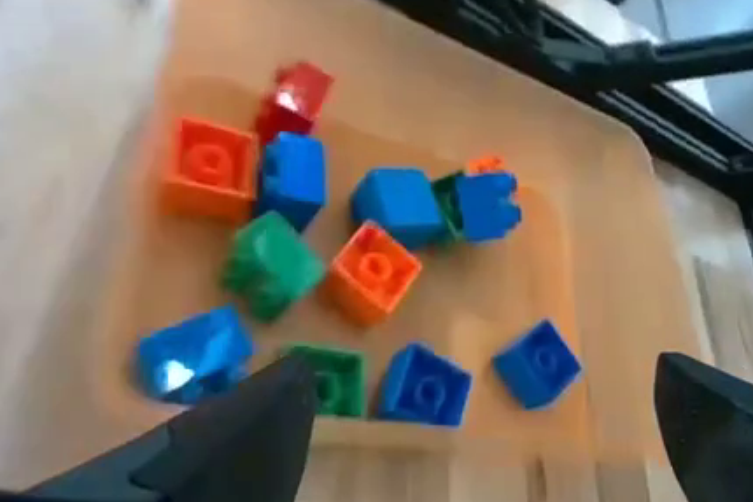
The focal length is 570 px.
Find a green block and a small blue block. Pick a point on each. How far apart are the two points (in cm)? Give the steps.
Green block: pixel (272, 268), depth: about 21.0 cm
Small blue block: pixel (536, 366), depth: about 27.5 cm
Gap across the image: about 11.8 cm
Depth gap = 27.5 - 21.0 = 6.5 cm
Straight-line distance = sqrt(gap across the image^2 + depth gap^2) = sqrt(11.8^2 + 6.5^2) = 13.5 cm
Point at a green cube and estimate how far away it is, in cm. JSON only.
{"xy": [443, 184], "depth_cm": 29.0}
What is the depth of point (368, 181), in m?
0.261
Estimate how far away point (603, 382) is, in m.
0.320
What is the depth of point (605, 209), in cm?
34.3
